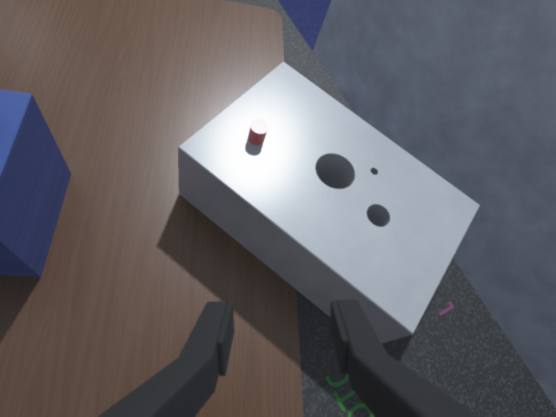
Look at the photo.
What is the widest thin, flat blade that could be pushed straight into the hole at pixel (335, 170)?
0.024 metres
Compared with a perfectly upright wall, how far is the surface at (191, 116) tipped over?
90°
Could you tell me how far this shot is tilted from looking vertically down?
29°
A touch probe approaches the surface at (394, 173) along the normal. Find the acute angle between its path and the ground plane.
90°
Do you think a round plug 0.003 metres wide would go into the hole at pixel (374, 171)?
yes
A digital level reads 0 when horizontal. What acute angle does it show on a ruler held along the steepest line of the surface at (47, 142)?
90°
